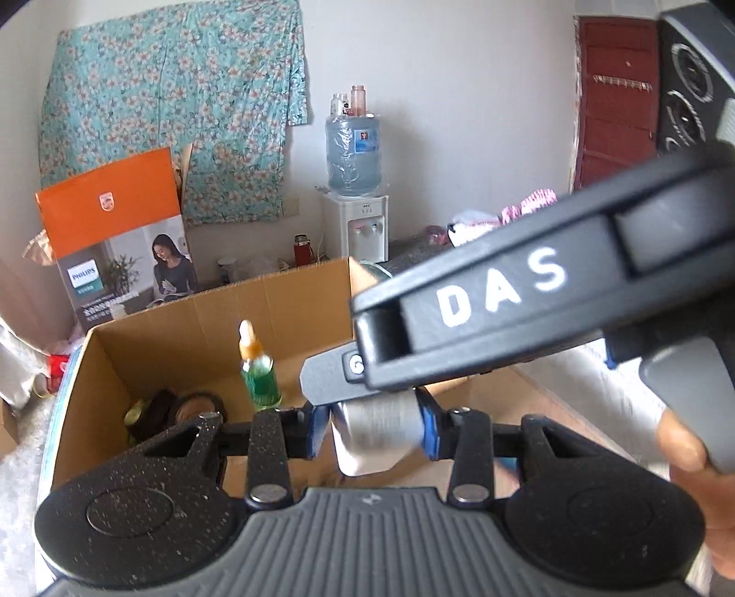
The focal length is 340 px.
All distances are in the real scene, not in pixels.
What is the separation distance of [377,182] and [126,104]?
4.388 feet

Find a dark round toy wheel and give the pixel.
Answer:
[198, 406]

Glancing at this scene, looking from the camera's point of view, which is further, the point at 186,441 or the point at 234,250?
the point at 234,250

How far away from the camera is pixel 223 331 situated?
0.367m

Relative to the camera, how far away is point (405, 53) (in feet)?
4.994

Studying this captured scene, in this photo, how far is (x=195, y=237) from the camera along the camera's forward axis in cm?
155.2

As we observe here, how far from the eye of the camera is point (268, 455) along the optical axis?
74 mm

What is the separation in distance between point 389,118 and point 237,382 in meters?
1.781

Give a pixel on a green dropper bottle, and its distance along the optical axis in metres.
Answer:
(259,372), 0.323 metres

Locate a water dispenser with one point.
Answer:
[356, 183]

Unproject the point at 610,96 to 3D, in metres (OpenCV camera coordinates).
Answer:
(1.974, -1.790, 1.857)

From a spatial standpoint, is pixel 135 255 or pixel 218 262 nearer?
pixel 135 255

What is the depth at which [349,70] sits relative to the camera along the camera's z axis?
4.800 ft

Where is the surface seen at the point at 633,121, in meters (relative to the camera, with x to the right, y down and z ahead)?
(2.092, -1.531, 1.777)

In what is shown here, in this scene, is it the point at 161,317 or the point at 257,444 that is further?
the point at 161,317

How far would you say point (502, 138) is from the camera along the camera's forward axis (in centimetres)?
205.3

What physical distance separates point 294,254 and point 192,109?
0.966 meters

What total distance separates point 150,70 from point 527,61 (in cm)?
242.3

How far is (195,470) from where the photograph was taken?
0.064m

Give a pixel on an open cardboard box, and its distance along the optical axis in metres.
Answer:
[294,299], 0.394 metres

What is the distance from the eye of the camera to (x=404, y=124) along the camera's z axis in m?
1.742
